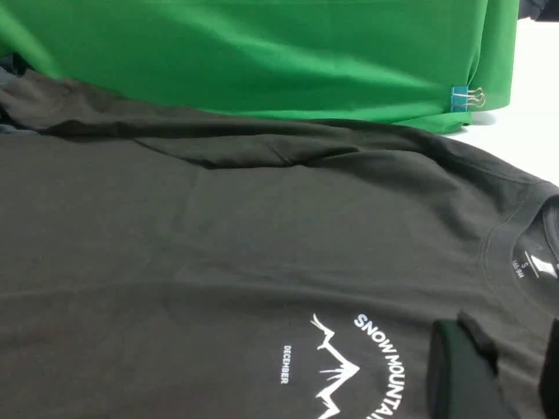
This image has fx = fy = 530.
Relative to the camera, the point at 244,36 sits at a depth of 0.642 m.
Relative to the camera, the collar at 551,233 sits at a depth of 0.423 m.
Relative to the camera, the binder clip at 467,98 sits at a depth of 0.642 m.
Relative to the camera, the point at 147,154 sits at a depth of 0.593 m.
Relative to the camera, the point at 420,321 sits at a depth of 0.349 m.
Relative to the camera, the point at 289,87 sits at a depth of 0.663 m.
